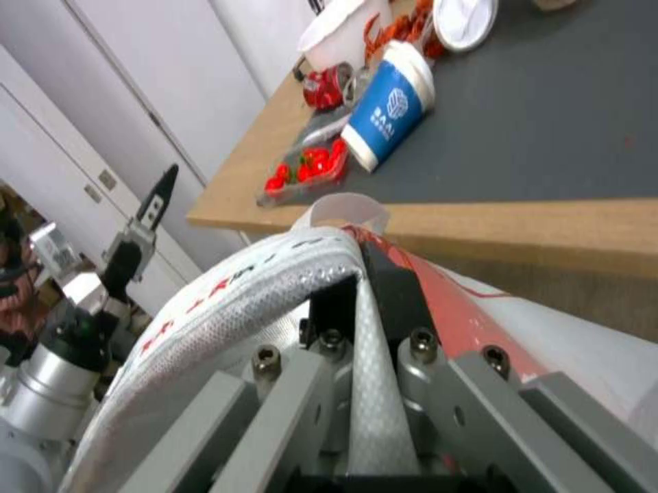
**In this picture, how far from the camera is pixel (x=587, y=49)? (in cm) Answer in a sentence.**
The depth of pixel (x=587, y=49) is 35 centimeters.

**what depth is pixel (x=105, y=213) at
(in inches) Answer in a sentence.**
Pixel (x=105, y=213) is at a depth of 40 inches.

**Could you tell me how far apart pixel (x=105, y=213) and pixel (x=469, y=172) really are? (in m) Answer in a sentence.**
Measured in 3D, the distance from pixel (x=105, y=213) to pixel (x=469, y=172) is 1.07 meters.

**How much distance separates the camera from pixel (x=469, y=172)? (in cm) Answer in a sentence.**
The camera sees pixel (x=469, y=172) at a depth of 35 centimeters.

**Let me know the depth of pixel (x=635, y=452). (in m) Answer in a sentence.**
In this image, the depth of pixel (x=635, y=452) is roughly 0.06 meters.

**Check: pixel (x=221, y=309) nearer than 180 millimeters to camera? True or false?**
true

